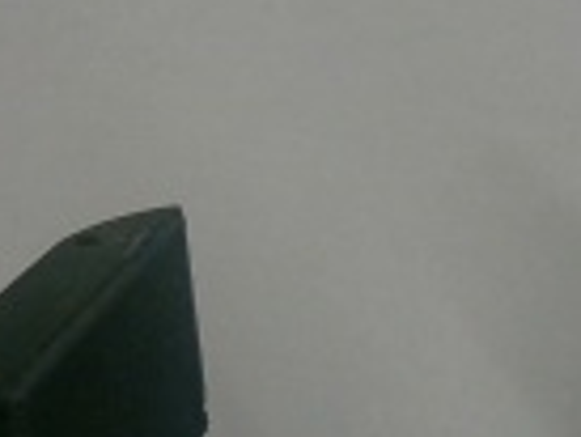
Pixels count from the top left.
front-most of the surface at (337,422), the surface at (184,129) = surface at (337,422)
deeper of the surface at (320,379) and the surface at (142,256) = surface at (320,379)
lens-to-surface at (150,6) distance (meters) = 0.219
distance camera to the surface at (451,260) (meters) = 0.160
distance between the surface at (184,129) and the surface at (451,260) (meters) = 0.067
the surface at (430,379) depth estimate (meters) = 0.152
